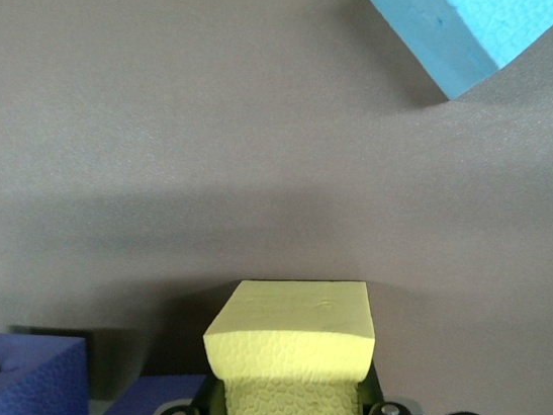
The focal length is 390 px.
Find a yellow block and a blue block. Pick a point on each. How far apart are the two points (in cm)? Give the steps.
Yellow block: pixel (289, 344), depth ≈ 13.3 cm
Blue block: pixel (39, 384), depth ≈ 16.3 cm
Offset in the image plane ≈ 11.1 cm
Depth offset = 16.3 − 13.3 = 3.0 cm
Total distance = √(offset in the image plane² + depth offset²) = √(11.1² + 3.0²) = 11.5 cm
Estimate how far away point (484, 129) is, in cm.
17.8
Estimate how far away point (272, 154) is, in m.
0.186
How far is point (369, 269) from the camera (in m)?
0.193
